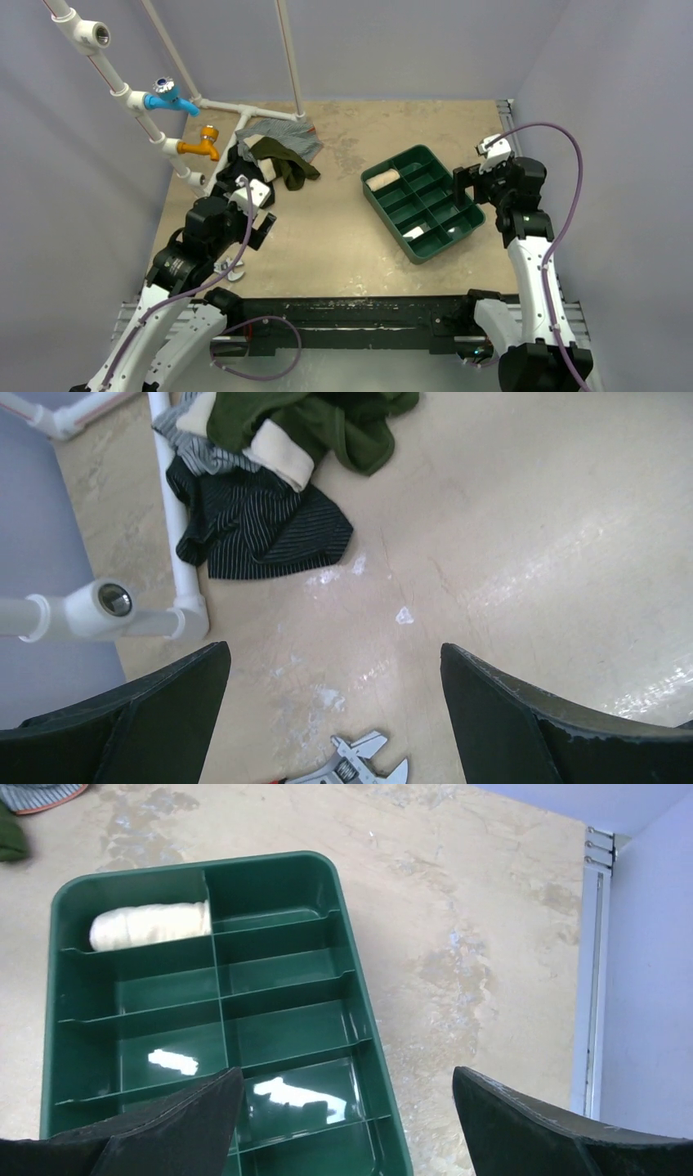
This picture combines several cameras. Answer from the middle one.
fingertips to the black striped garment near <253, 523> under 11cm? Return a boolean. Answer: False
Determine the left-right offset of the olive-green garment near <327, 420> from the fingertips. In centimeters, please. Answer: Looks like 1.6cm left.
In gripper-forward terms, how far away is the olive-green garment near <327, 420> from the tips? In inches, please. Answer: 10.4in along the approach axis.
